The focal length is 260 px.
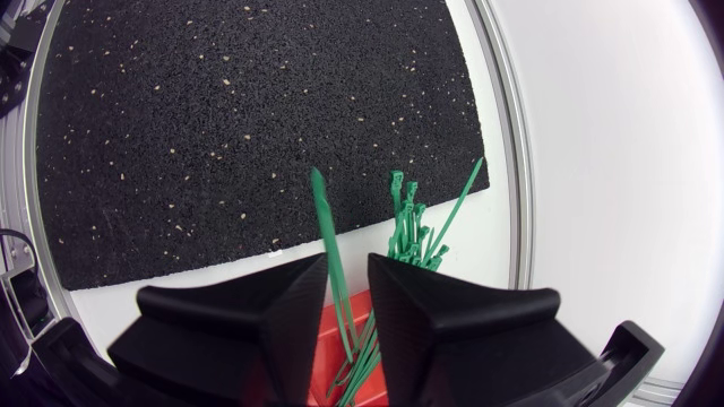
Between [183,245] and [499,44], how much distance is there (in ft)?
1.740

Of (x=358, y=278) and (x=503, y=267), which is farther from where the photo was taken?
(x=503, y=267)

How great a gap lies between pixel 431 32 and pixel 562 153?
29.2 cm

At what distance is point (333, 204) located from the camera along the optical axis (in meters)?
0.254

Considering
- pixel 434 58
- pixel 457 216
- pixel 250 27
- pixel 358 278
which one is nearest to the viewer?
pixel 250 27

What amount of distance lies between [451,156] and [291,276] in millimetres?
296

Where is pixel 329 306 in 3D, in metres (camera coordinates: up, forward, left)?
(-0.103, 0.213, 0.019)

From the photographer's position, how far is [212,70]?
200 mm

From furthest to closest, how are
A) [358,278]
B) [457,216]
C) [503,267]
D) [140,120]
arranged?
[503,267], [457,216], [358,278], [140,120]

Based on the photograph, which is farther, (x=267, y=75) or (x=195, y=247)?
(x=267, y=75)

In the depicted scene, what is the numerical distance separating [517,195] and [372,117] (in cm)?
31.1

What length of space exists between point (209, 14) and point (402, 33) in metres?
0.232

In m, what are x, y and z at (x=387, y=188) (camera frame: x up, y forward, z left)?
(0.003, 0.279, -0.039)

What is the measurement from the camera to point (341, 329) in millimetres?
205

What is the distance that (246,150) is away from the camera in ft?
0.717

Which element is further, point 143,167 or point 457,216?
point 457,216

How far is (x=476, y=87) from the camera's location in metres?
0.355

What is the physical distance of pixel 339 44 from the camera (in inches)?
9.84

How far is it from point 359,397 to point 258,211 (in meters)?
0.301

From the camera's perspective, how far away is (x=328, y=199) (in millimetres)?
252

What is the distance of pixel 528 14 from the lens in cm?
28.9

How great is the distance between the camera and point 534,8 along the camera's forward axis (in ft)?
0.898

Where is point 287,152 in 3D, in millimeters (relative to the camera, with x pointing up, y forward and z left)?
(36, 234, 59)
